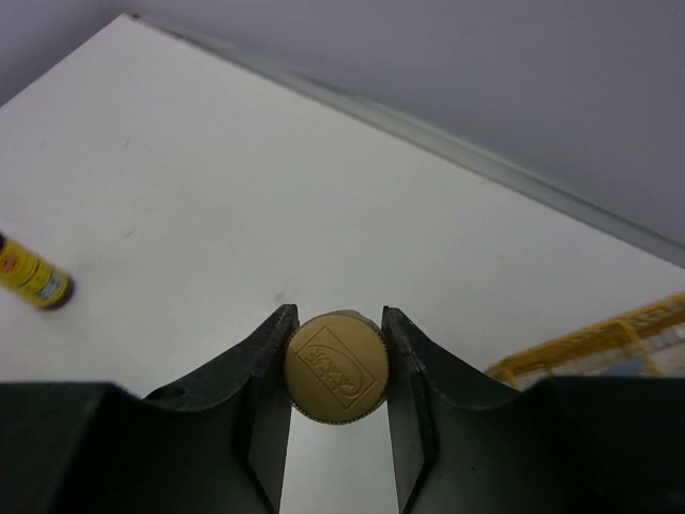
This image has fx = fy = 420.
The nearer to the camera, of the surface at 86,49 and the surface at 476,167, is the surface at 476,167.
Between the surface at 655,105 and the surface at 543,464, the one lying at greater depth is the surface at 655,105.
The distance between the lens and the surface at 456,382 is 7.9 centimetres.
